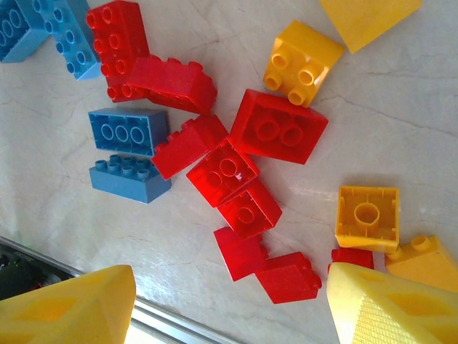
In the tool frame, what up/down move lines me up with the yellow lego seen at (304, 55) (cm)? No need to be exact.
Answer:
6 centimeters up
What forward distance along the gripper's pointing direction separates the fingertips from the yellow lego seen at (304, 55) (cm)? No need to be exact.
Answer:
8 centimeters
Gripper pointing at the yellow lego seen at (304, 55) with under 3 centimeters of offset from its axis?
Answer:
no
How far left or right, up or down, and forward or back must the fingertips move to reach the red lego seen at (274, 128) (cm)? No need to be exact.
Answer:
3 centimeters right, 2 centimeters up and 9 centimeters forward
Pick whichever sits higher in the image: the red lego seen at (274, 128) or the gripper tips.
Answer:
the red lego seen at (274, 128)
